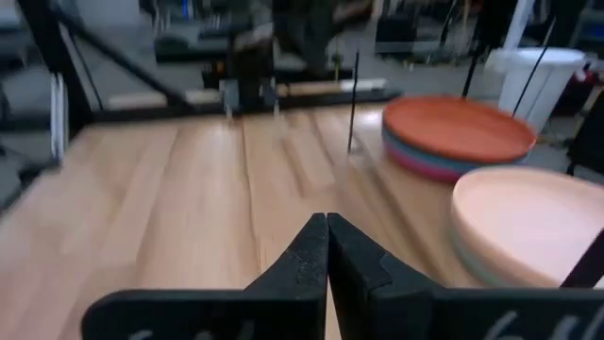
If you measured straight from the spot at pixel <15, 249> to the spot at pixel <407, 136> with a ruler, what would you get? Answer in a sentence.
I'd say 50 cm.
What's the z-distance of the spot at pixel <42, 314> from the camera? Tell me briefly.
Depth: 29 cm.
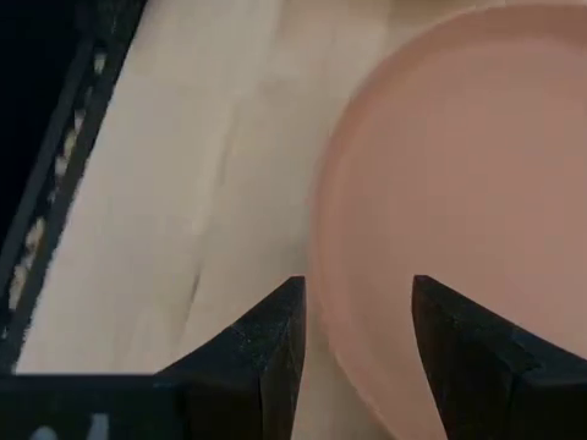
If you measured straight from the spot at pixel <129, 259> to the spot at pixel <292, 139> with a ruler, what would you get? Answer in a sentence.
I'd say 8 cm.
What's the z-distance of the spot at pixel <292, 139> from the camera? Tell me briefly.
Depth: 16 cm.
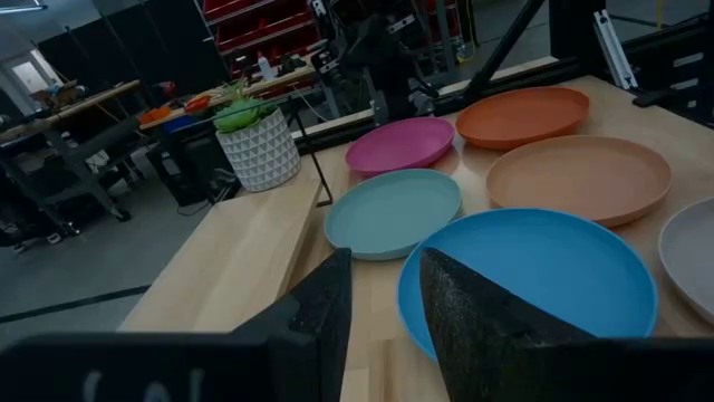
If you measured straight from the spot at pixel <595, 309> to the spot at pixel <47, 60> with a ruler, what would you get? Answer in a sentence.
I'd say 567 cm.
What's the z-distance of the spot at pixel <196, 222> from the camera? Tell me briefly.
Depth: 273 cm.
